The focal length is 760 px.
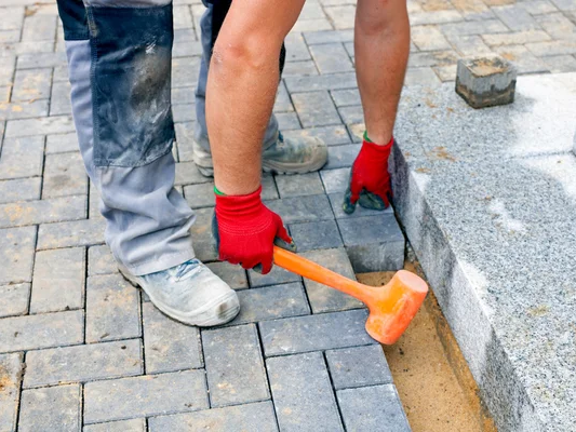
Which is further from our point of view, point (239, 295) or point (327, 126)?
point (327, 126)

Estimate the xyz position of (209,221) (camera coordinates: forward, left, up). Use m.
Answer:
(2.85, 0.30, -0.02)

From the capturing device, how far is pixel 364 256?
9.16 feet

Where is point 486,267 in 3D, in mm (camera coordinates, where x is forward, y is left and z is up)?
(2313, -606, -156)

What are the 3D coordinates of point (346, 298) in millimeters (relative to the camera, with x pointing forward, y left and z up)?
(2504, -193, -273)

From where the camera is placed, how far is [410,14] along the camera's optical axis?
175 inches

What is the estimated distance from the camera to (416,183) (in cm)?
271

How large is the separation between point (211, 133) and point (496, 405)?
112 cm

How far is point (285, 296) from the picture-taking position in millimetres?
2520

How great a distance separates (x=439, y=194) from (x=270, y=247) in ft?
2.25

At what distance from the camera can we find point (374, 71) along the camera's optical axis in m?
2.60

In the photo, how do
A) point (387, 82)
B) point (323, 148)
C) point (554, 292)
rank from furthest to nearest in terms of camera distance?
point (323, 148) → point (387, 82) → point (554, 292)

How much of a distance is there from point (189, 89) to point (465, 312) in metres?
2.02

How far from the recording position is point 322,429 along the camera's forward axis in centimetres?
207

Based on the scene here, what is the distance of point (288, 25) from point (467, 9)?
2764 mm

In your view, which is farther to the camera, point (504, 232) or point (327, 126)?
point (327, 126)

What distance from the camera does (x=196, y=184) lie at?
3076mm

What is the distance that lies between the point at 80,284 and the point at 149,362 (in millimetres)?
467

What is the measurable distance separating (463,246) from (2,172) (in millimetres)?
1933

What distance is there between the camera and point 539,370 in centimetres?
197

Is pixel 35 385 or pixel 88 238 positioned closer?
pixel 35 385

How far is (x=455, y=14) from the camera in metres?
4.44

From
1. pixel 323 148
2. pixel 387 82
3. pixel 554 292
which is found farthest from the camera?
pixel 323 148
